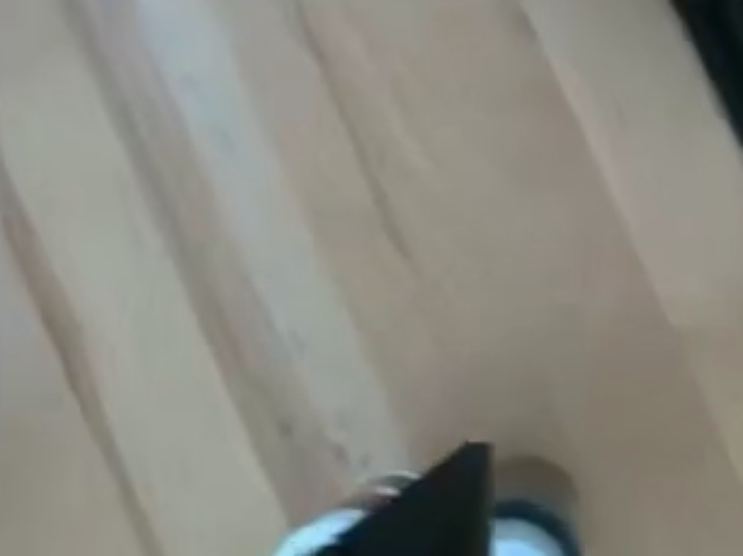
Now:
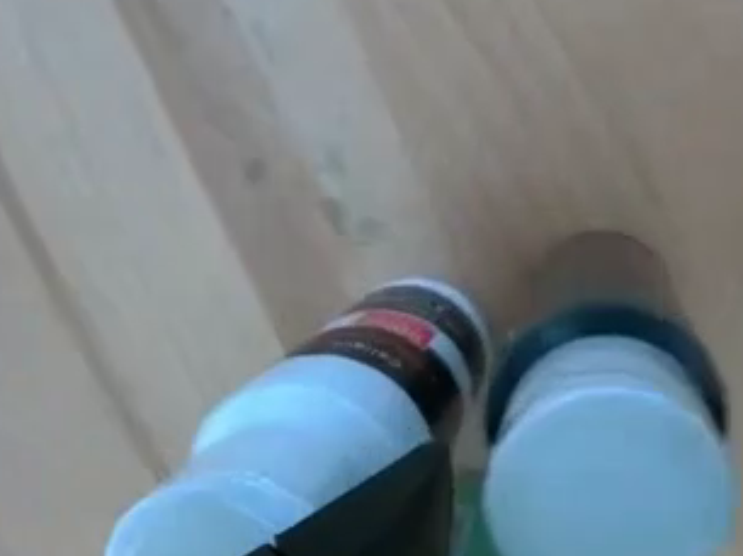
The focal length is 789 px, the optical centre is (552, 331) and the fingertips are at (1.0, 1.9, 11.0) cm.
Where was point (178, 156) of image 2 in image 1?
[233, 422]
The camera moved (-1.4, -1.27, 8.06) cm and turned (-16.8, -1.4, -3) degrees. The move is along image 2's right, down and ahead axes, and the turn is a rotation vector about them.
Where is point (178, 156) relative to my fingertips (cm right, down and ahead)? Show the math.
Same point in image 1: (233, 422)
Lens distortion: small
Corrected for the turn = (233, 422) rotated by (16.8, 1.4, 3) degrees = (253, 173)
Disparity in x = 253 - 178 = 75 px
Pixels from centre = 253 - 552 = -299 px
Depth = (focal length * move right - pixels from centre * move ahead) / disparity = (789 * (-1.4) - (-299) * 8.06) / 75 = (-1104.6 - (-2409.94)) / 75 = 1305.34 / 75 = 17.4 cm
Right of the camera = (x - centre x) * depth / focal length = (178 - 552) * 17.4 / 789 = -8.2 cm
Down from the camera = (y - centre y) * depth / focal length = (156 - 331) * 17.4 / 789 = -3.9 cm
From the fingertips = (right, down, depth) - fingertips = (-8.2, -3.9, 17.4) - (1.0, 1.9, 11.0) = (-9.2, -5.8, 6.4) cm
Between the fingers? no
